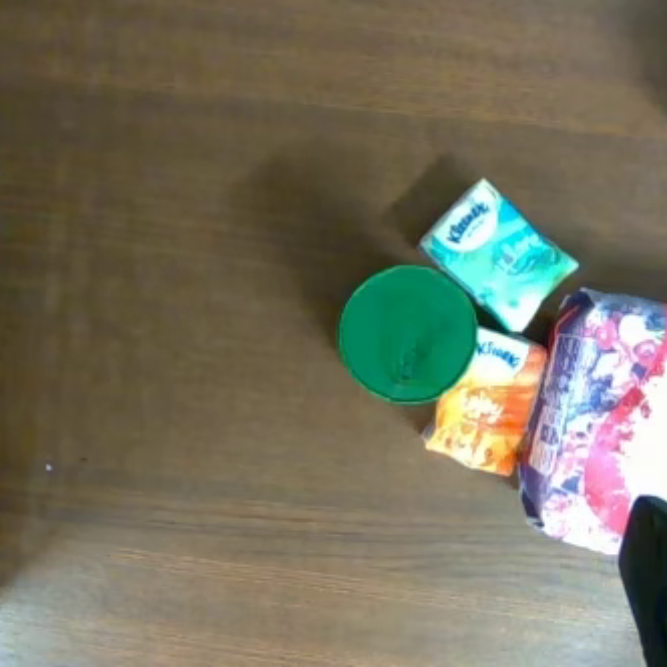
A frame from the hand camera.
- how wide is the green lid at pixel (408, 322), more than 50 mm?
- Yes.
